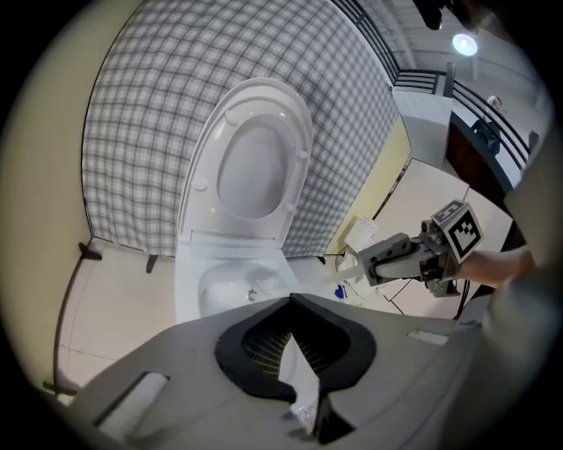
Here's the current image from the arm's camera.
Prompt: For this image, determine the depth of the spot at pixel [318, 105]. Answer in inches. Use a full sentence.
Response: The range from the camera to the spot at pixel [318, 105] is 21.1in.

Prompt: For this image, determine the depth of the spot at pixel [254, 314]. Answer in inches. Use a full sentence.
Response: The range from the camera to the spot at pixel [254, 314] is 2.9in.

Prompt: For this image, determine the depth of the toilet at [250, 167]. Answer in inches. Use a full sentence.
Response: The range from the camera to the toilet at [250, 167] is 15.9in.

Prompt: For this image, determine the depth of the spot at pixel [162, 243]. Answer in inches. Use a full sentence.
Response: The range from the camera to the spot at pixel [162, 243] is 23.2in.

